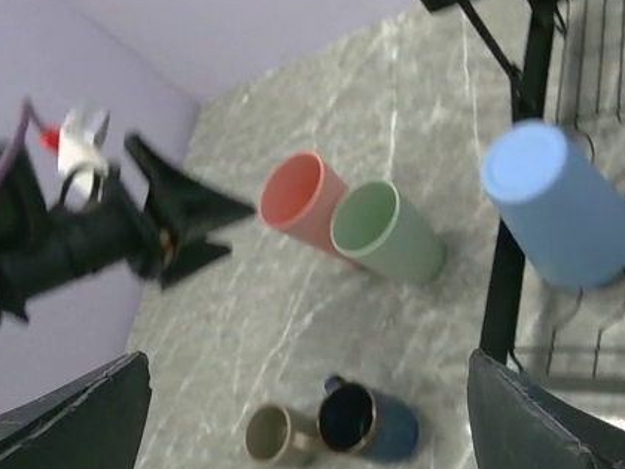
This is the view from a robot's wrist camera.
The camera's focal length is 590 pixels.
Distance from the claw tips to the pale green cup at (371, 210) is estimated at 0.438 metres.
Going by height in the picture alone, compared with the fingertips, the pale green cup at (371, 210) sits higher.
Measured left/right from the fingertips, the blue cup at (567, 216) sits 0.167 metres right.
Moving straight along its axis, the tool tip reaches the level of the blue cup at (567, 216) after 0.213 metres.
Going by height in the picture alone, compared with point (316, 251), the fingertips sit lower.
